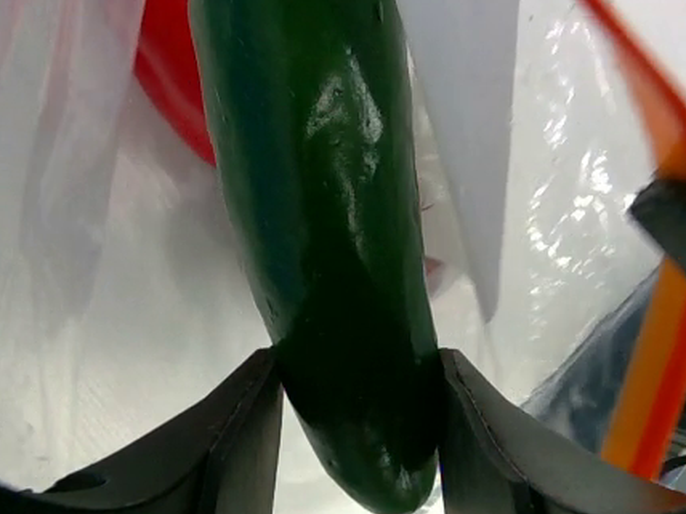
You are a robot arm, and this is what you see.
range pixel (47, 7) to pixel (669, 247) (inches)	9.1
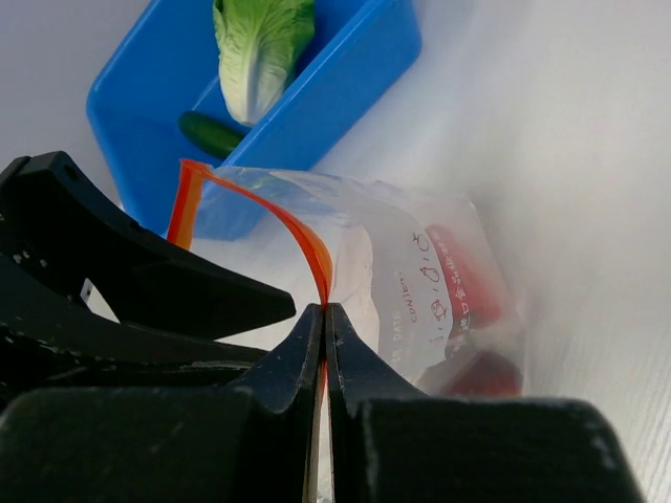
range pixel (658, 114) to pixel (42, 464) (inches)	17.1
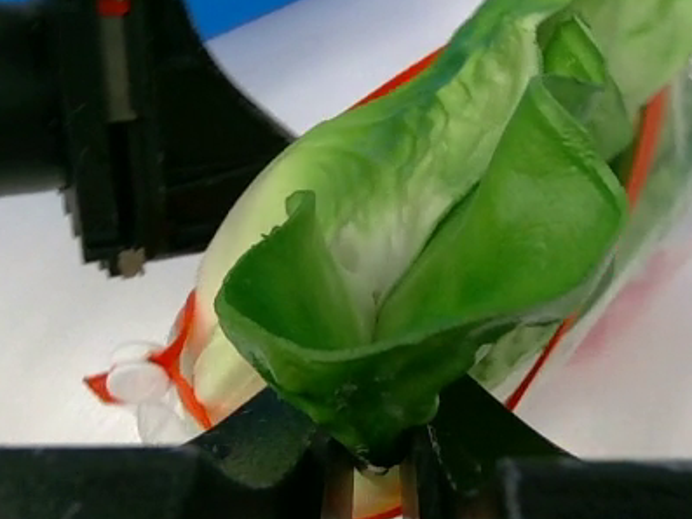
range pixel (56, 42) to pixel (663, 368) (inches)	12.1
